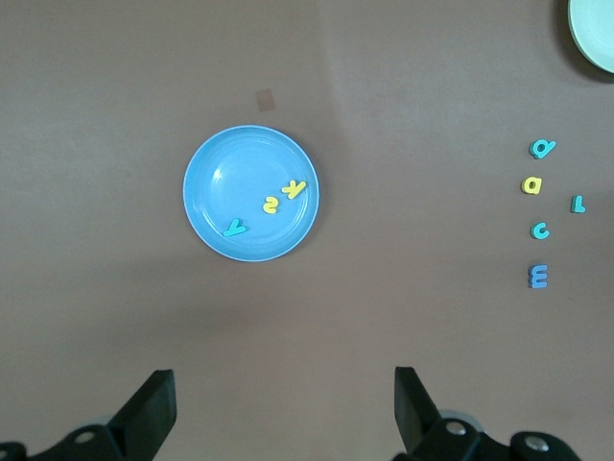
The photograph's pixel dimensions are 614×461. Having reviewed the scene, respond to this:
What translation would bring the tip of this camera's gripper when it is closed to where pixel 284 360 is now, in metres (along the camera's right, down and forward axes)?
(-0.032, 0.145, 0.446)

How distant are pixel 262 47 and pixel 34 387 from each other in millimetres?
663

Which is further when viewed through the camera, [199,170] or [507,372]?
[507,372]

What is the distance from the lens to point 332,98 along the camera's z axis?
54.2 centimetres

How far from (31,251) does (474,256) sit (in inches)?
27.45

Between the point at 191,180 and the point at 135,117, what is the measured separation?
0.417ft

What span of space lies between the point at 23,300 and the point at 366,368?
22.31 inches

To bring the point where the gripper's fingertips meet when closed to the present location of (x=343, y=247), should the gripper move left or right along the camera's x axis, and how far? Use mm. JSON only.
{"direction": "right", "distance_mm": 63}

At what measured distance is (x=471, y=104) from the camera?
542 mm

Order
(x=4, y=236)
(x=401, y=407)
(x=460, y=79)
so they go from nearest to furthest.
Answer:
1. (x=401, y=407)
2. (x=460, y=79)
3. (x=4, y=236)

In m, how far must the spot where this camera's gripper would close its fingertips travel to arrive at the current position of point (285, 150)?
0.42

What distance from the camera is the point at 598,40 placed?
1.708ft

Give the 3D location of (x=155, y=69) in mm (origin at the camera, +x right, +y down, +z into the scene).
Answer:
(-224, -240, 536)

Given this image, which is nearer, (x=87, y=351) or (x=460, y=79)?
(x=460, y=79)

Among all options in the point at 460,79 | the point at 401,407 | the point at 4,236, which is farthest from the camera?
the point at 4,236

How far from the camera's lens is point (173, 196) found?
1.858 feet

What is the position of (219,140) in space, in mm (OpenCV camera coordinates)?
(-131, -135, 535)

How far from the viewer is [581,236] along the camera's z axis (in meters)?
0.57

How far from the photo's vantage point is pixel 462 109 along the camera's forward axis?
1.784 ft

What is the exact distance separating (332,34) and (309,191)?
0.23 meters

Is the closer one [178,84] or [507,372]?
[178,84]

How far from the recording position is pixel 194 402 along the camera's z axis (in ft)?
2.04

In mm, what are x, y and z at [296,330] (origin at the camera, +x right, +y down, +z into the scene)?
(-21, 155, 601)

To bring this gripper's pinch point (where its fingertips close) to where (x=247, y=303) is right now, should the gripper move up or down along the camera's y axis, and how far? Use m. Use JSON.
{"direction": "down", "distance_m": 0.047}

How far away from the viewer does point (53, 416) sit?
2.061 ft

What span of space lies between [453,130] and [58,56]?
587 millimetres

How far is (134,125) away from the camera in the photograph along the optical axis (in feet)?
1.80
